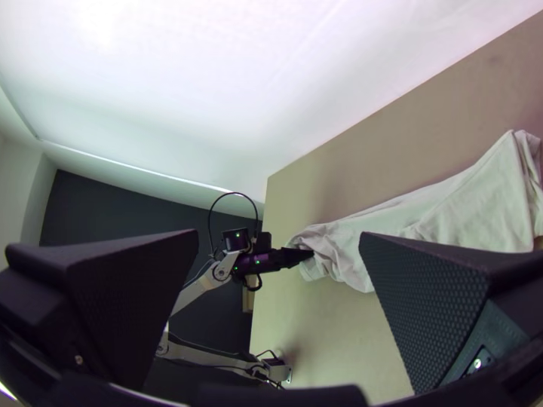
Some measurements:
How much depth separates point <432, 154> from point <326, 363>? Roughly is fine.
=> around 13 centimetres
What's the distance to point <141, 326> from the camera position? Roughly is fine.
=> around 7 centimetres
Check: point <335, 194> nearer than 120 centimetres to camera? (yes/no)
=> yes
